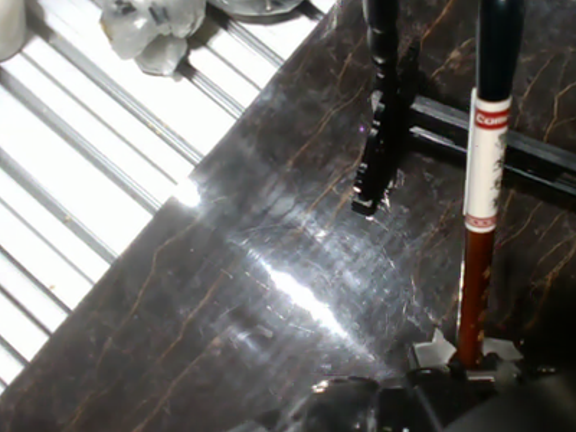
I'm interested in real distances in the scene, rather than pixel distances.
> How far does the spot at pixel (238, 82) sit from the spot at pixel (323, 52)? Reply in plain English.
approx 6.5 centimeters
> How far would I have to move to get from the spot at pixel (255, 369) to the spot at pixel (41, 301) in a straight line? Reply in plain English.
Best guess: 15.9 centimeters.
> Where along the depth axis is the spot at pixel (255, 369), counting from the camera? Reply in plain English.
Somewhere near 44.4 centimeters.
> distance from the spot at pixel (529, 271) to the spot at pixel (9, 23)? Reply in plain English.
Roughly 39.8 centimeters.
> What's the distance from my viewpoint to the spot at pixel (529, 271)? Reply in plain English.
42.2 centimeters.
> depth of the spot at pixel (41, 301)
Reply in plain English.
About 47.5 centimeters.
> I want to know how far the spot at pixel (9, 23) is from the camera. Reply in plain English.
I'd say 47.8 centimeters.
